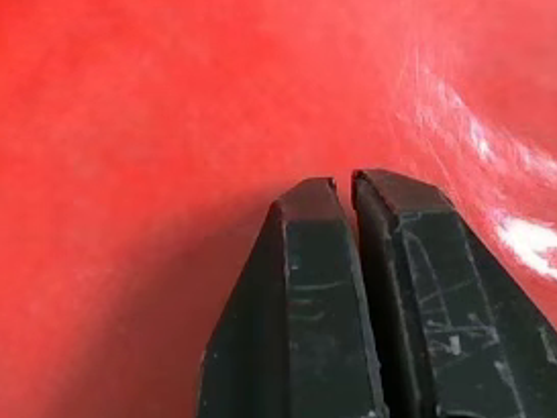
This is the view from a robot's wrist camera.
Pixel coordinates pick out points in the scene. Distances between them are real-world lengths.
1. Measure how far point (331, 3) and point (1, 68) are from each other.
5.4 cm
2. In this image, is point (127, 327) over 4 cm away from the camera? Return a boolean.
true
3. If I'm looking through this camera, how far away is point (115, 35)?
12.0 cm
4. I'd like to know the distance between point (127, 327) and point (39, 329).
1.0 cm
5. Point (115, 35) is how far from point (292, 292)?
6.3 cm
